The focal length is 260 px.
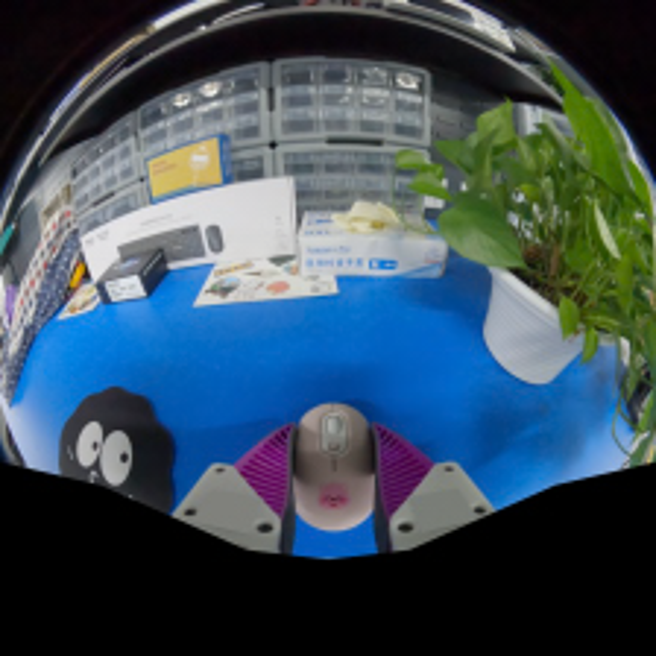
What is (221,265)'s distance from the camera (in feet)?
1.393

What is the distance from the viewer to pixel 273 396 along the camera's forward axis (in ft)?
0.751

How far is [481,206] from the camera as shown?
0.523 ft

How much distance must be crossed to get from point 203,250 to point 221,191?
0.116 meters

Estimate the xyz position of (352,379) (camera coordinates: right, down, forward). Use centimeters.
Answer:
(2.3, 5.0, 24.3)

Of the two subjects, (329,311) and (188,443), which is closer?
(188,443)

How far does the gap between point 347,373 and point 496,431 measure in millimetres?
161

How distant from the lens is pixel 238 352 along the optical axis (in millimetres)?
271

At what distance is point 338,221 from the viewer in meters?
0.361

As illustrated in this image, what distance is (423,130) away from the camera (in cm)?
34.0

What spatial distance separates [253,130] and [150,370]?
413mm

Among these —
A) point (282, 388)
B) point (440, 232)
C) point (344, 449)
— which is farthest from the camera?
point (282, 388)

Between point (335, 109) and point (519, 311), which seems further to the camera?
point (335, 109)

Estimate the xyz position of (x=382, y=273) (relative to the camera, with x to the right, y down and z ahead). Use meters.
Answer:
(0.082, -0.081, 0.380)

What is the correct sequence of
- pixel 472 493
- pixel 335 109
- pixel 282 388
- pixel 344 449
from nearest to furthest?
pixel 472 493 < pixel 344 449 < pixel 282 388 < pixel 335 109

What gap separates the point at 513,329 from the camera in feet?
0.686

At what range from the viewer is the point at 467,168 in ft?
0.681

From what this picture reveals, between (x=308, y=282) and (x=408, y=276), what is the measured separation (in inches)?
6.08

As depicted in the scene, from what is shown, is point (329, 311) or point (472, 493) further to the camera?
point (329, 311)

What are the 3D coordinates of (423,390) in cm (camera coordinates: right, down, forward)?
(9.1, 6.1, 22.9)

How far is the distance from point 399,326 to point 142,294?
420 millimetres

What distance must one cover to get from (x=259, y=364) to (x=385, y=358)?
131 mm

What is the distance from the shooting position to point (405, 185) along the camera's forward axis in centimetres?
42.7
